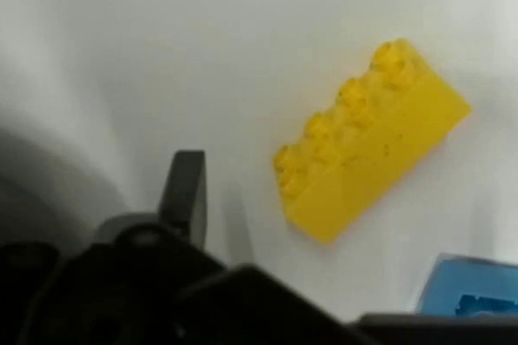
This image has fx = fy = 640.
Ignore everything else; how wide is the yellow brick at (397,109) in centimeters? 4.1 cm wide.
Check the length of the yellow brick at (397,109). I need it in centimeters. That's around 8.4 cm.
